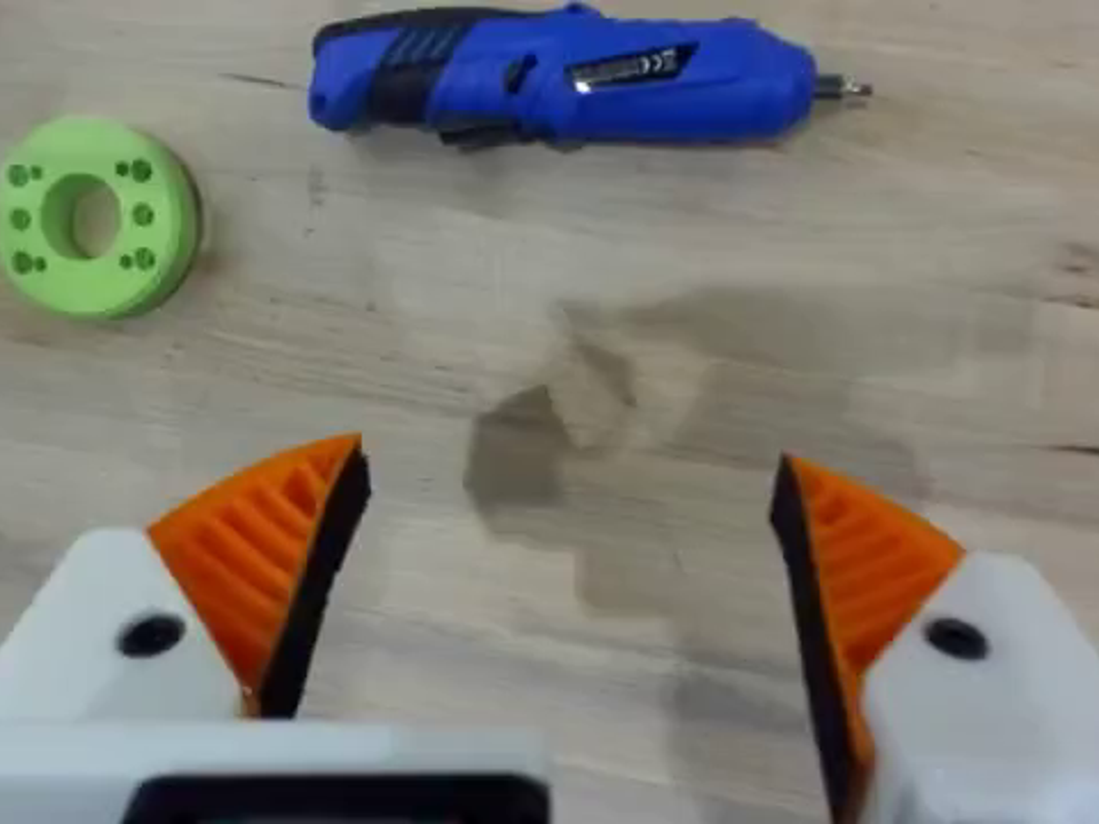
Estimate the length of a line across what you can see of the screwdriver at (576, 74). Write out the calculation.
True size ≈ 20.1 cm
Edges: (309, 79), (815, 70)
Apparent size = √((815 − 309)² + (79 − 70)²) = 506 px
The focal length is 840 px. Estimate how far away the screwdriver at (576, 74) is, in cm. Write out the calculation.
Distance = focal length × true size ÷ apparent size = 840 × 20.1 ÷ 506 = 33.4 cm
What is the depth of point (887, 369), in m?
0.358
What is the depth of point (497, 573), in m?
0.379
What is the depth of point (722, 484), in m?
0.367
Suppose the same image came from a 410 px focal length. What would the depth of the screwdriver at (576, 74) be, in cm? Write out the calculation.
Distance = focal length × true size ÷ apparent size = 410 × 20.1 ÷ 506 = 16.3 cm
